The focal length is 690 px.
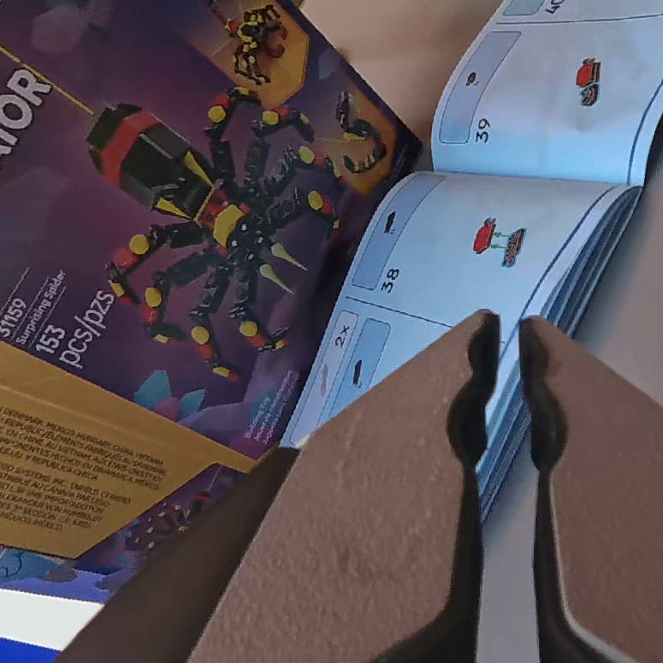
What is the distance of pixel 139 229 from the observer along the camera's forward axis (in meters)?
0.240

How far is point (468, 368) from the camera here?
110mm

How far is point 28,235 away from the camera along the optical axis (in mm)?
224

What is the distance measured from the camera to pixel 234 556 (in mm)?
83

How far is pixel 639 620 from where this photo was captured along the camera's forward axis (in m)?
0.064

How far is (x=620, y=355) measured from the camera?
18.5 centimetres

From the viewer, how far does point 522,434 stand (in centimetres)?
19.5

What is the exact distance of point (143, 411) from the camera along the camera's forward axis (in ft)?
0.811
